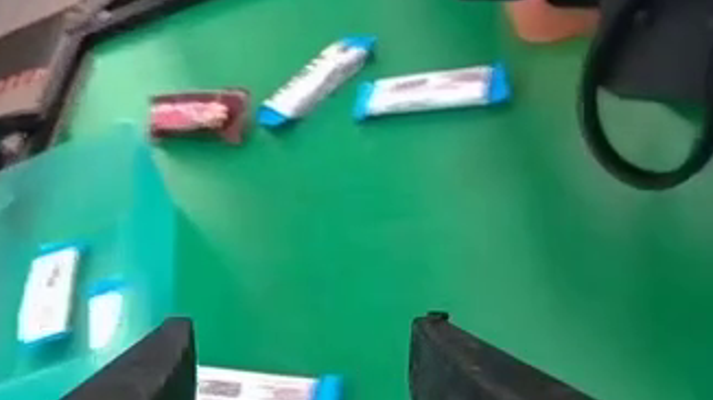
[request] Determine the distance from the teal bucket at (71,296) to point (311,154). A rough figure will do. Spell it out.
[reply] Eighteen centimetres.
[request] Determine the distance from point (589,165) to point (471,217). A rough figure will do. Spell it out.
[reply] Six centimetres.
[request] Determine the distance from point (462,363) to point (112,121). A rough figure will do. Spell it out.
[reply] Fifty-four centimetres.
[request] Determine the distance from point (20,221) to point (458,291). A rough figure will do. Spell it out.
[reply] Thirty centimetres.
